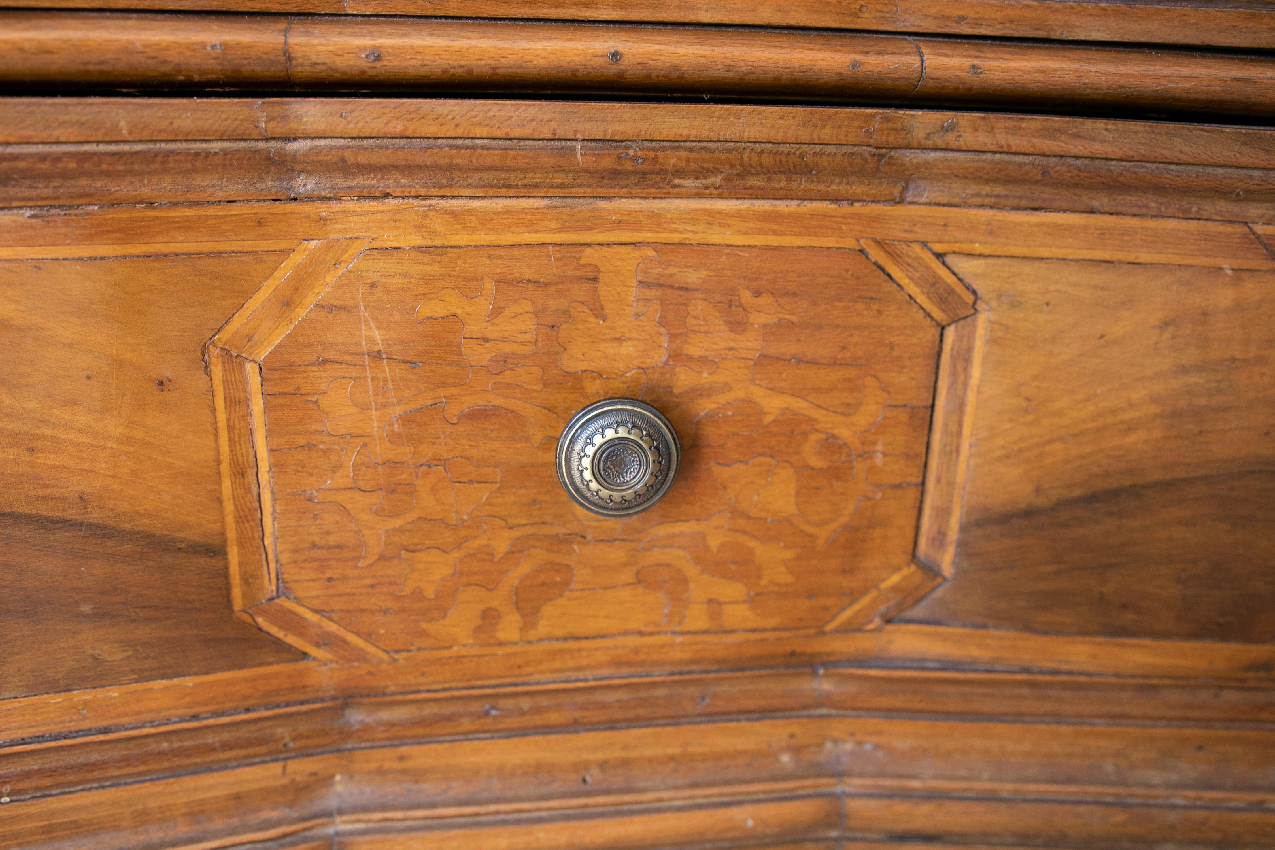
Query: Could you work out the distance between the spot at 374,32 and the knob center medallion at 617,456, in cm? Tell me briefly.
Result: Approximately 11.4 cm.
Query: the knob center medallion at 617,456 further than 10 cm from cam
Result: Yep
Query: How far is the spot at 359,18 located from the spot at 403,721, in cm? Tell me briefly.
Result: approx 18.8 cm
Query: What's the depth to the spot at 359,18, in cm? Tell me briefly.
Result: The depth is 19.3 cm.
